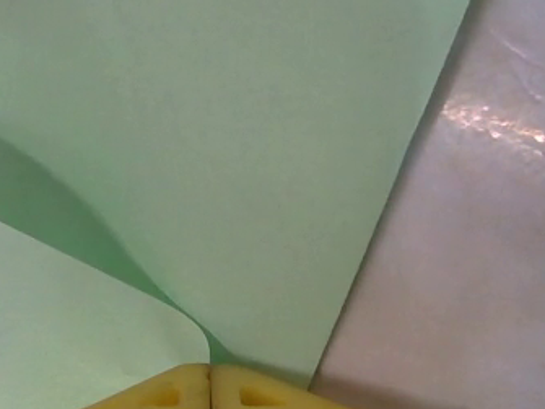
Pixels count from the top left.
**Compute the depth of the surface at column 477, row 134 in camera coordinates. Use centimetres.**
7.8 centimetres.

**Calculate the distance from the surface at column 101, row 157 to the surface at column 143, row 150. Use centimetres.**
0.9 centimetres.

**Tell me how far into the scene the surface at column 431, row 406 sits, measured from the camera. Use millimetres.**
83 millimetres.

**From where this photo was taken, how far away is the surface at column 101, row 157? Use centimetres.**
10.6 centimetres.

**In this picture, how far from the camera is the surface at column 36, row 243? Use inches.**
4.4 inches.

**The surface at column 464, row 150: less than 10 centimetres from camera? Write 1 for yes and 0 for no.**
1

